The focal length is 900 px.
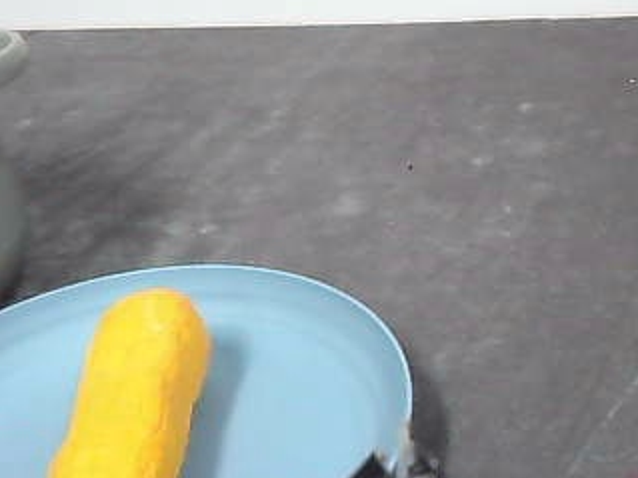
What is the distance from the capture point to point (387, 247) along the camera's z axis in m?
0.438

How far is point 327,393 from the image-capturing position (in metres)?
0.334

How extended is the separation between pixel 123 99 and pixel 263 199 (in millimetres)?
216

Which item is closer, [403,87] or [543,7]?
[403,87]

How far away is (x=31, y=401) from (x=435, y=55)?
1.412 ft

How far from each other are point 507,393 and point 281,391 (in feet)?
0.279

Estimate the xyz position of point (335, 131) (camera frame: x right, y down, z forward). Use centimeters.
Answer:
(1.0, -6.8, 57.7)

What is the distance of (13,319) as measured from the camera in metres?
0.378

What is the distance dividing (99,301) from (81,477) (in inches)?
5.10

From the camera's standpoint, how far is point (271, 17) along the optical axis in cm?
80.4

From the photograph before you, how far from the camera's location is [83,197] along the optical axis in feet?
1.745

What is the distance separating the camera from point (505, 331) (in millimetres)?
363

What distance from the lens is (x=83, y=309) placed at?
1.272 feet

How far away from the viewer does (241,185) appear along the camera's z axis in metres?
0.523

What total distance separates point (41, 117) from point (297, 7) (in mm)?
247

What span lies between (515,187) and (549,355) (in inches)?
5.97

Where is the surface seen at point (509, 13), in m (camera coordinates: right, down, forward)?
(0.155, -0.184, 0.737)

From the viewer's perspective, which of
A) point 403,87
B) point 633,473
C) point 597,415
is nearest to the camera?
point 633,473

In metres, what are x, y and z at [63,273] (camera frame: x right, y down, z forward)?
(-0.125, 0.017, 0.457)

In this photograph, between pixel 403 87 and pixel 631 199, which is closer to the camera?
pixel 631 199

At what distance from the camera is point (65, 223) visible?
1.656 feet

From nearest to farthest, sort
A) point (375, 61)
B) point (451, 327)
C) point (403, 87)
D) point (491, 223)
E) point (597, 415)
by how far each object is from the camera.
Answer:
point (597, 415) → point (451, 327) → point (491, 223) → point (403, 87) → point (375, 61)

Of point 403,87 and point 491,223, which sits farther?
point 403,87
